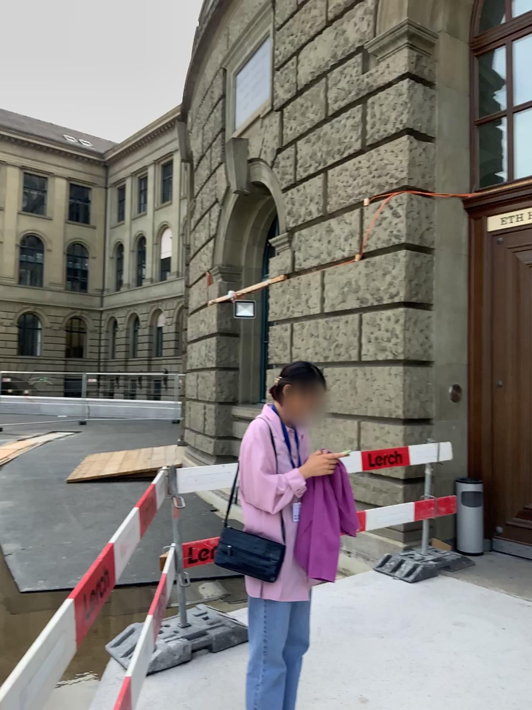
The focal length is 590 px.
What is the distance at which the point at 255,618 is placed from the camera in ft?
7.79

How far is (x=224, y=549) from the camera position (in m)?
2.31

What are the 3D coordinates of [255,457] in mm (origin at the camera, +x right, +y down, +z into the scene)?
(-48, 415, 2346)

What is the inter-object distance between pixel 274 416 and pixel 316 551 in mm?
563

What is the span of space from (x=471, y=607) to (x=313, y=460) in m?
2.34

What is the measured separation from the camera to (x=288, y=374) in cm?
241

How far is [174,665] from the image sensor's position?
3.17 metres

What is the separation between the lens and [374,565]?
4.75 metres

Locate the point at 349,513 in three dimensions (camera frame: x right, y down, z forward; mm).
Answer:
(351, 685, 2533)

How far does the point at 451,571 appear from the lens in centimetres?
464

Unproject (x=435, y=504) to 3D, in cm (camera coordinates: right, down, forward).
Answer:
(136, 123, 478)

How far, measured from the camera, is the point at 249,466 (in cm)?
234

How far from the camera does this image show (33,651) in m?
1.30

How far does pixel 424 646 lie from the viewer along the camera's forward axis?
3.40 m
